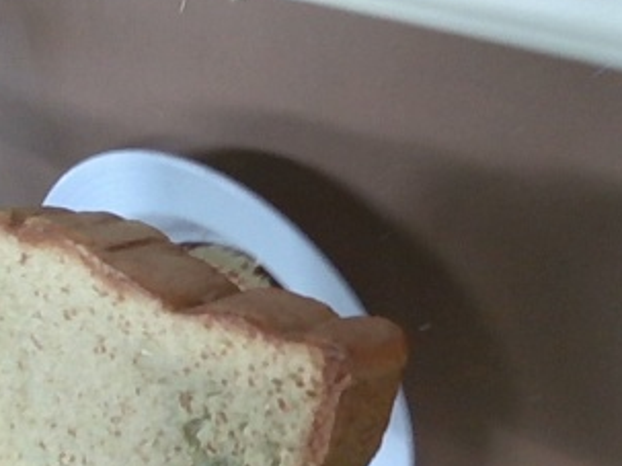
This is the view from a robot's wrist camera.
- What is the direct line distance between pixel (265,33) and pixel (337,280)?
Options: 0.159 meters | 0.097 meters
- 0.097 meters
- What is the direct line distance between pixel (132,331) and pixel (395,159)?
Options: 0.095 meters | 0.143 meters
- 0.143 meters
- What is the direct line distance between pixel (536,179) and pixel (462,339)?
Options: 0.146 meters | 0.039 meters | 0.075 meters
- 0.075 meters
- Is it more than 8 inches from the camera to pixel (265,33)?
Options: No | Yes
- Yes
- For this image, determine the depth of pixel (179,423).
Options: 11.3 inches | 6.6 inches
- 6.6 inches
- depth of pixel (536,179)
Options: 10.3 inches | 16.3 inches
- 10.3 inches
